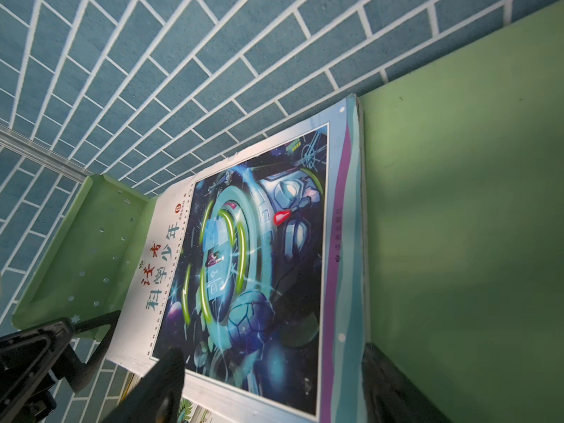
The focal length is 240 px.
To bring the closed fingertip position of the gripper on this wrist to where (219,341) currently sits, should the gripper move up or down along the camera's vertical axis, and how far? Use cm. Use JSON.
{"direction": "down", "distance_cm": 2.6}

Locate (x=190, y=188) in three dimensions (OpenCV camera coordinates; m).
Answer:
(-0.100, -0.023, 0.255)

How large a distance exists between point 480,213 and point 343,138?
0.276 ft

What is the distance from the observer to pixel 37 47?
0.371m

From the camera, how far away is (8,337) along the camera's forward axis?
134 millimetres

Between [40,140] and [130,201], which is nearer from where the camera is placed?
[130,201]

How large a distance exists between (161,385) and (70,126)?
0.672 meters

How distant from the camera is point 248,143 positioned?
0.495 m

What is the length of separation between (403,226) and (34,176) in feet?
2.840

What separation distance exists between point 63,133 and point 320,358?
735 mm

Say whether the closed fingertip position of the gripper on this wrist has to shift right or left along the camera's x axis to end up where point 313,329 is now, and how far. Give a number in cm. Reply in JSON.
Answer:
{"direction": "right", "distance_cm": 2.2}

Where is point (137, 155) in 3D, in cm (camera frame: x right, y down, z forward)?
(-36.5, -13.0, 58.2)

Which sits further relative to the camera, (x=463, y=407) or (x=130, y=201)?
(x=130, y=201)

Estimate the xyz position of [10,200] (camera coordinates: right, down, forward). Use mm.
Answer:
(-675, -26, 551)

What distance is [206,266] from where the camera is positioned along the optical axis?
194 millimetres

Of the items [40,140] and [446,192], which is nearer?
[446,192]

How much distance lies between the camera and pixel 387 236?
0.126 meters

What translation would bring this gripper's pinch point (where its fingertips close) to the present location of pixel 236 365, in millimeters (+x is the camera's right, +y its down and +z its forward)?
(-20, 31, 44)

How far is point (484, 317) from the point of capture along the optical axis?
0.093m

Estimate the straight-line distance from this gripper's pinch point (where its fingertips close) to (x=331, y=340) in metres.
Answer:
0.037

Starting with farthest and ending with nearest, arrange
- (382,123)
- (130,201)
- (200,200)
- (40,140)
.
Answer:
(40,140)
(130,201)
(200,200)
(382,123)

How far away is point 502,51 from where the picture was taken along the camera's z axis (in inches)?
5.34

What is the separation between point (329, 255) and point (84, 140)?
0.690 metres

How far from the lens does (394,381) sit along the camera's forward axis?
0.071m

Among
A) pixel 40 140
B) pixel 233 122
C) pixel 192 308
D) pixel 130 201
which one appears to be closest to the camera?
pixel 192 308

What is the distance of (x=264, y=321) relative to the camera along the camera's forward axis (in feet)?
0.455

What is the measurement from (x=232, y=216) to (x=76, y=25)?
38.4 centimetres
